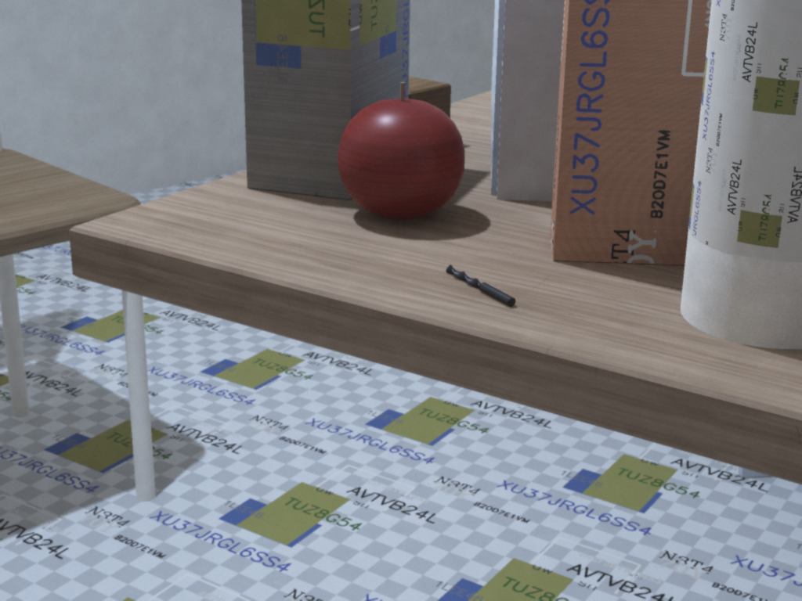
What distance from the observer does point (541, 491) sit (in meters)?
1.906

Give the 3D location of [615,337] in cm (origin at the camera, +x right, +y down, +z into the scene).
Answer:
(9.4, 1.6, 55.0)

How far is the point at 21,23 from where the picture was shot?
9.878 ft

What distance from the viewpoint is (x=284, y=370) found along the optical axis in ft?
7.568

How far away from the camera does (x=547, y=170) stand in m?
0.739

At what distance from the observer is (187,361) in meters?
2.337

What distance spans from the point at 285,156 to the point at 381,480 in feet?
4.064

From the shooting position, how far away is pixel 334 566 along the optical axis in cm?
170.7

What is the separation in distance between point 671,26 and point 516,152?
0.519ft

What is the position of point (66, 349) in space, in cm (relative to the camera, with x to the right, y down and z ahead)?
(-63.8, 9.3, 238.3)

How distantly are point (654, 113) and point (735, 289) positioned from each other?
11.5 centimetres

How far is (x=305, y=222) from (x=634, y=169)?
188 mm

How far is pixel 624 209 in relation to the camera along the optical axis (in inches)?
24.84

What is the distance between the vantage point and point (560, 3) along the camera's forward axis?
70.4 cm

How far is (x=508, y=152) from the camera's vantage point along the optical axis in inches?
29.01

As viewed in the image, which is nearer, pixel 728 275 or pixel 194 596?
pixel 728 275

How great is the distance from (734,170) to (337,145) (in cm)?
27.4

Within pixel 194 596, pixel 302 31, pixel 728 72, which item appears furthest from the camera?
pixel 194 596

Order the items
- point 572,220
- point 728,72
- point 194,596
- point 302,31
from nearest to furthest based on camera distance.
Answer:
point 728,72 < point 572,220 < point 302,31 < point 194,596

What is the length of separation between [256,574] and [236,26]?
6.942 ft

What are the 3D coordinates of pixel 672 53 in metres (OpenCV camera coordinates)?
(0.131, -0.119, 0.602)

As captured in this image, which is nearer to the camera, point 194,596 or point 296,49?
point 296,49
